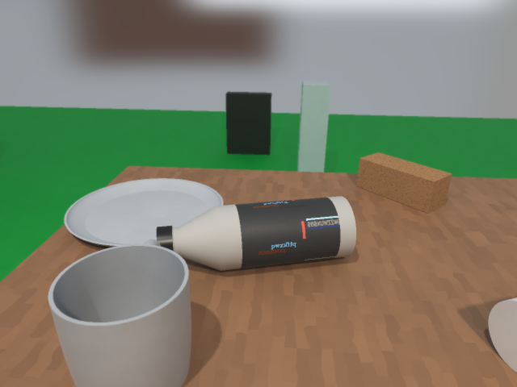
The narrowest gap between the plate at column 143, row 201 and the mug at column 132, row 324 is 6.8 centimetres.
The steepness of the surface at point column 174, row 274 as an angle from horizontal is 90 degrees.
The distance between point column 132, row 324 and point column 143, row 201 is 30.2 centimetres.
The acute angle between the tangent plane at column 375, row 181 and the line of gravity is 0 degrees.
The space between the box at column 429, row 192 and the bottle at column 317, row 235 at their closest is 13.7 centimetres.
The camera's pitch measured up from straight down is 66 degrees.
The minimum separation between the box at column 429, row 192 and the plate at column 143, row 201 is 19.5 centimetres.
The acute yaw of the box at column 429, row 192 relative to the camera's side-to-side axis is 51 degrees.
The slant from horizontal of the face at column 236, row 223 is 38 degrees.
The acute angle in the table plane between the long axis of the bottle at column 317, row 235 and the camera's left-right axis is 12 degrees.
